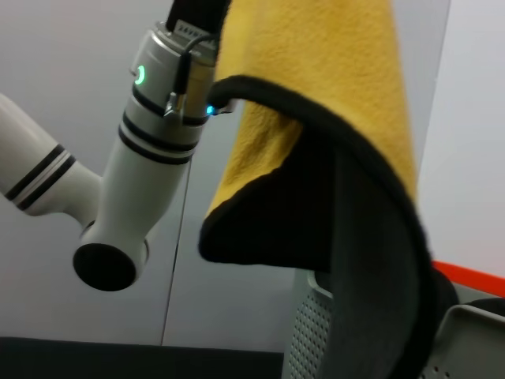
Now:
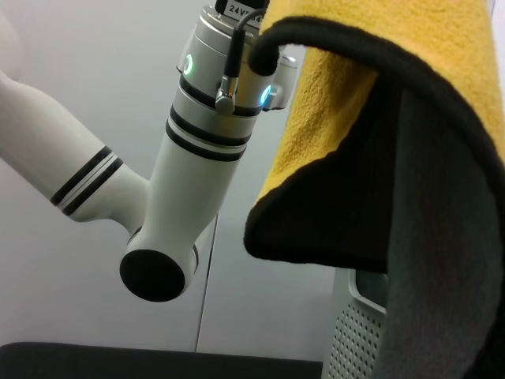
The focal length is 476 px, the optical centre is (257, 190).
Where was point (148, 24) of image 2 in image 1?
[113, 20]
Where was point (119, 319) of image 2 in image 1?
[83, 314]
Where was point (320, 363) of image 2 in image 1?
[282, 354]
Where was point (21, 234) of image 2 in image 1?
out of view
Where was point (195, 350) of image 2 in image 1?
[161, 343]
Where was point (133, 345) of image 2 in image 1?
[98, 339]
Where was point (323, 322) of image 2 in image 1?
[286, 314]
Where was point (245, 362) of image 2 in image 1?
[210, 354]
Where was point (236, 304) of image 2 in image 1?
[201, 298]
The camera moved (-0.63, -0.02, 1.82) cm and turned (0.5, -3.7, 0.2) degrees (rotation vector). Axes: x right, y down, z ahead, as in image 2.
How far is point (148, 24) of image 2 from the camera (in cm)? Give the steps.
Match in image 1: (113, 20)
Lens distortion: small
With the camera's turn undone = (113, 20) rotated by (-0.5, 3.7, -0.2) degrees = (146, 28)
Disparity in y = 28 - 24 = 4 px, too small to triangulate
Depth: about 69.6 cm
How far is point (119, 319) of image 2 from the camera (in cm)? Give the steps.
Match in image 1: (83, 314)
Lens distortion: small
With the camera's turn undone = (83, 314) rotated by (-0.5, 3.7, -0.2) degrees = (117, 316)
Disparity in y = 316 - 319 = -3 px, too small to triangulate
Depth: about 72.5 cm
